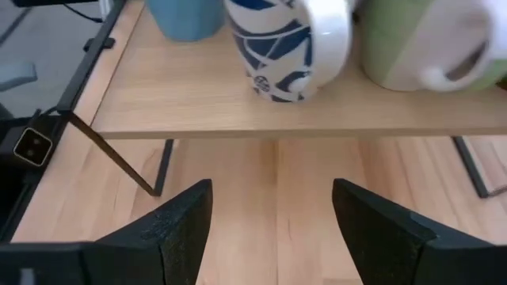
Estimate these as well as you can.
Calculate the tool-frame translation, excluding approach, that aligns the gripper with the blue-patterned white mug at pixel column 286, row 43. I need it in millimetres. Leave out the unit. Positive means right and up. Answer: (10, 57)
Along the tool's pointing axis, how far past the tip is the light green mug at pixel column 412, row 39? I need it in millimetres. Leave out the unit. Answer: 72
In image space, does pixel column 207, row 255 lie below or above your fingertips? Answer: Below.
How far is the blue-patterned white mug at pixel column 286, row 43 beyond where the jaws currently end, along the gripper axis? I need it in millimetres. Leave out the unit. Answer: 64
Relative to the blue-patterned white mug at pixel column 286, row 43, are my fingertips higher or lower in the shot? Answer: Lower.
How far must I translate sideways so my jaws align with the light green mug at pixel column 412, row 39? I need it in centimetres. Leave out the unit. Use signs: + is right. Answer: 8.7
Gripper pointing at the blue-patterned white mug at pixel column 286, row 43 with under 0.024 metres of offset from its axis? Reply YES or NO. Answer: NO.
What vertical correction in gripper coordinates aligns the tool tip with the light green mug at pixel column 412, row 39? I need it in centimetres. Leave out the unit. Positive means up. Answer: 6.0
